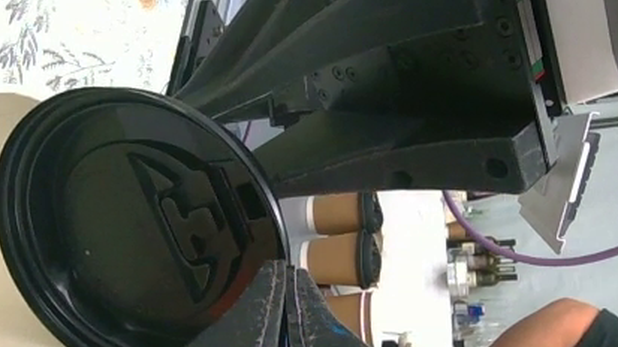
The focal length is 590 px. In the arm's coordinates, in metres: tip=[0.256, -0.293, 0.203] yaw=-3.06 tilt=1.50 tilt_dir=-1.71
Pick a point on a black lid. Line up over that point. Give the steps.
Black lid: at (138, 216)
Spot straight below the gripper: (48, 299)
Gap right in the picture ≈ 0.002 m
Gap up in the picture ≈ 0.024 m
Picture right, in the arm's axes = (cos(yaw), sin(yaw)) = (cos(-3.06), sin(-3.06)) = (-0.997, -0.082)
Picture up, in the arm's axes = (-sin(yaw), cos(yaw)) = (0.082, -0.997)
Move = gap right × picture right + gap up × picture up = 0.002 × (-0.997, -0.082) + 0.024 × (0.082, -0.997) = (0.000, -0.024) m
Target = tip + move = (0.256, -0.293) + (0.000, -0.024) = (0.256, -0.317) m
Distance to move = √(0.000² + (-0.024)²) = 0.024 m
Lined up already (within 0.02 m)? 0.024 ≥ 0.02, so no
